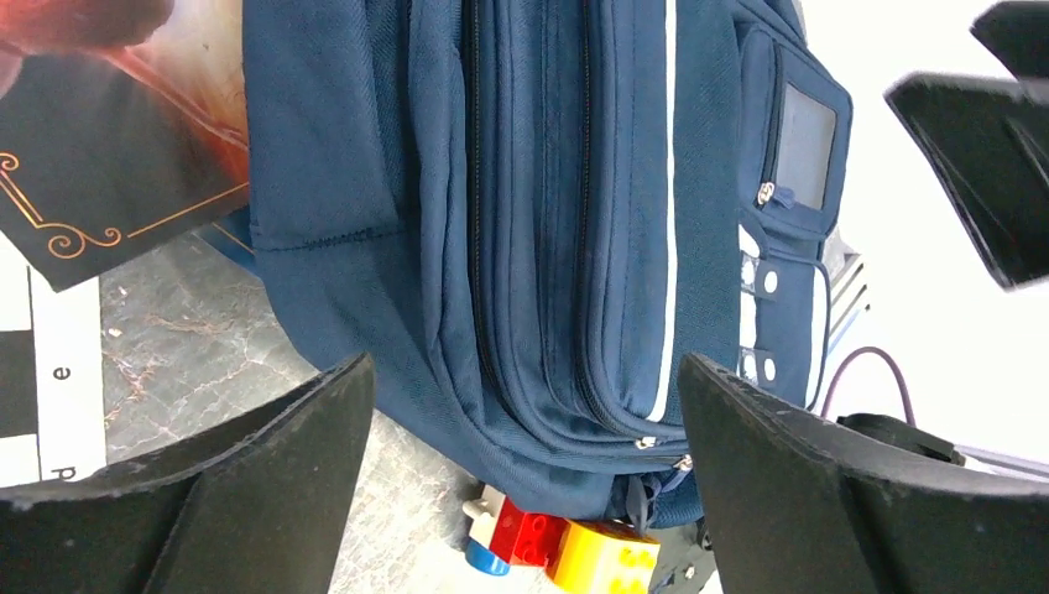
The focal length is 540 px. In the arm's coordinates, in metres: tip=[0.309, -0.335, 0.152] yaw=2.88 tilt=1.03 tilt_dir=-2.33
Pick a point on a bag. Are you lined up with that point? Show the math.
Bag: at (511, 147)
Going straight down, the gripper lands at: (471, 355)
Offset right in the image ≈ 0.012 m
Offset up in the image ≈ 0.066 m
Image right, in the arm's axes = (cos(yaw), sin(yaw)) = (cos(2.88), sin(2.88)) = (-0.966, 0.259)
Image up, in the arm's axes = (-sin(yaw), cos(yaw)) = (-0.259, -0.966)
Move = offset right × image right + offset up × image up = 0.012 × (-0.966, 0.259) + 0.066 × (-0.259, -0.966) = (-0.029, -0.061) m
Goal = tip + move = (0.309, -0.335) + (-0.029, -0.061) = (0.280, -0.396) m
Length of the move = √((-0.029)² + (-0.061)²) = 0.068 m
Lined up (within 0.02 m)? 0.068 ≥ 0.02, so no
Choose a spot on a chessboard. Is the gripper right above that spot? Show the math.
Chessboard: at (52, 423)
Going straight down, the gripper lands at: (471, 355)
Offset right in the image ≈ -0.108 m
Offset up in the image ≈ -0.026 m
Image right, in the arm's axes = (cos(yaw), sin(yaw)) = (cos(2.88), sin(2.88)) = (-0.966, 0.259)
Image up, in the arm's axes = (-sin(yaw), cos(yaw)) = (-0.259, -0.966)
Move = offset right × image right + offset up × image up = -0.108 × (-0.966, 0.259) + (-0.026) × (-0.259, -0.966) = (0.111, -0.003) m
Goal = tip + move = (0.309, -0.335) + (0.111, -0.003) = (0.420, -0.338) m
Length of the move = √(0.111² + (-0.003)²) = 0.111 m
Lined up (within 0.02 m)? 0.111 ≥ 0.02, so no
